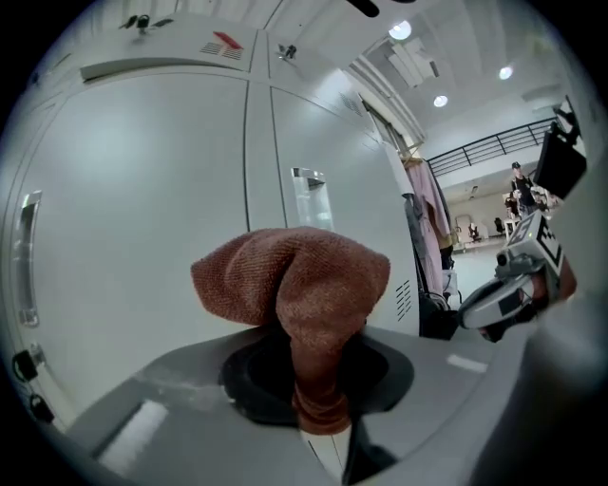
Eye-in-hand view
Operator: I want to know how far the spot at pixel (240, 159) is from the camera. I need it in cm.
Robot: 10.4 cm
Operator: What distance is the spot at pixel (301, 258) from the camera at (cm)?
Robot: 6.2 cm
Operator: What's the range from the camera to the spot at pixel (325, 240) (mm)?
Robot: 65 mm
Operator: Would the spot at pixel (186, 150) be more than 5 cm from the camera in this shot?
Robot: yes
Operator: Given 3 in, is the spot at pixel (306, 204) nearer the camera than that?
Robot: no
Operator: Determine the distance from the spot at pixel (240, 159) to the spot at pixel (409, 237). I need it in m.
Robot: 0.333 m
